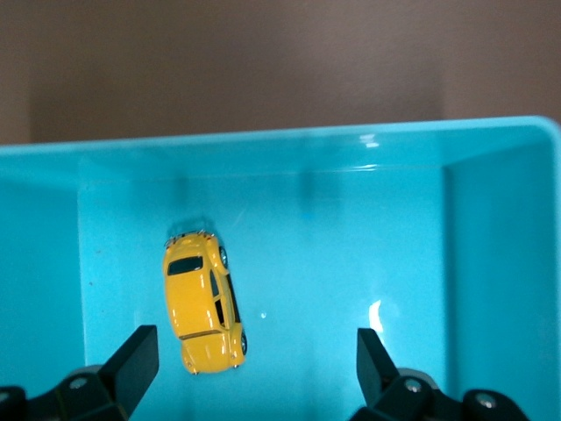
How far is point (54, 34) from where the picture was taken? Give it in millimeters.
=> 276
i need the depth for point (46, 162)
Give it in millimeters.
=> 198
Work out how far point (267, 28) is from point (413, 142). Give it in millimeters.
=> 154
Work out how far point (186, 182) is from the camera's viewpoint. Give it in millimeters.
=> 268
What's the depth of point (413, 142) in this frame? Give it in millimeters.
=> 186
From the viewpoint of this shot, is point (340, 346) under 530 millimeters away? True or false?
=> True
please estimate depth for point (267, 28)
Give it in millimeters.
=> 263
